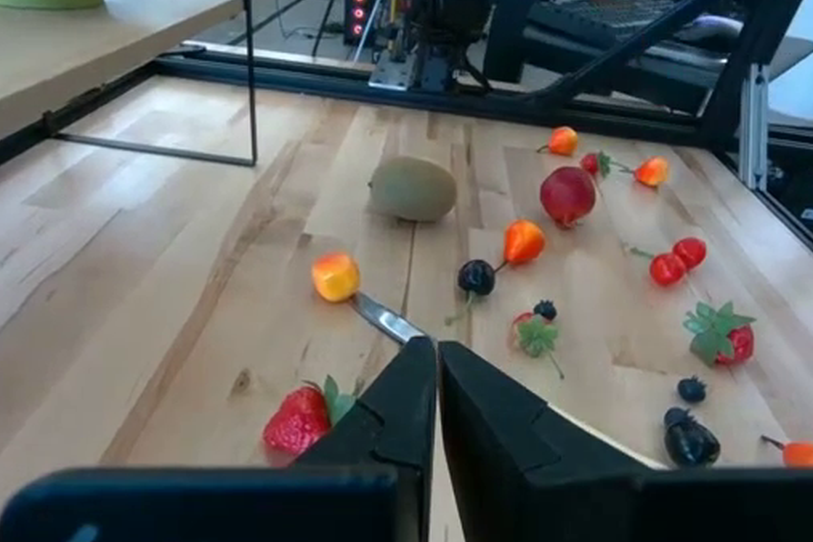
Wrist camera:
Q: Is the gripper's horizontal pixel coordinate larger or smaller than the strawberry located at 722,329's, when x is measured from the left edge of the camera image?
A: smaller
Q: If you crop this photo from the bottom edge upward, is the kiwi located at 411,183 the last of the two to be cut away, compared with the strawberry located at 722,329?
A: yes
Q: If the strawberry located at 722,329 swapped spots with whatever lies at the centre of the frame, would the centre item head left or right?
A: right
